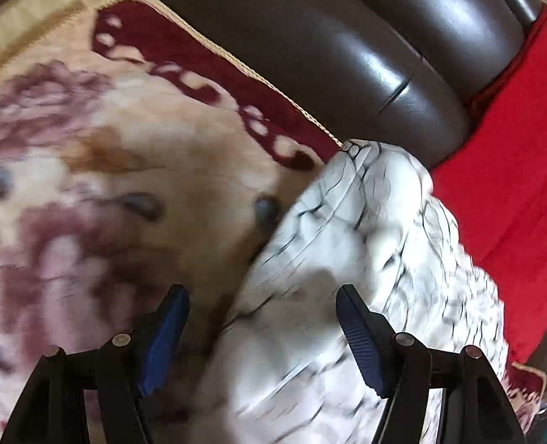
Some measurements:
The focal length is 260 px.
**I'd like the distance from the camera to pixel x=87, y=279.
A) 3.0cm B) 12.4cm C) 6.1cm D) 1.5cm**
B

**is pixel x=368, y=124 nearer to camera compared to pixel x=243, y=254
A) No B) Yes**
A

**From the camera's point of view, which is nearer: pixel x=209, y=79 or pixel x=104, y=316?
A) pixel x=104, y=316 B) pixel x=209, y=79**
A

**Estimate how far from the lens pixel x=172, y=174 is.
A) 17.5cm B) 27.5cm**
A

**Less than 8cm between the lens and pixel x=179, y=237?
A) Yes B) No**
B

**How far is pixel x=179, y=237 away from pixel x=368, y=124?
A) 15.0cm B) 22.6cm**
B

**How long would a straight line from pixel x=243, y=254 to pixel x=209, y=79 be?
A) 17.9cm B) 2.2cm C) 4.4cm D) 8.9cm**
A

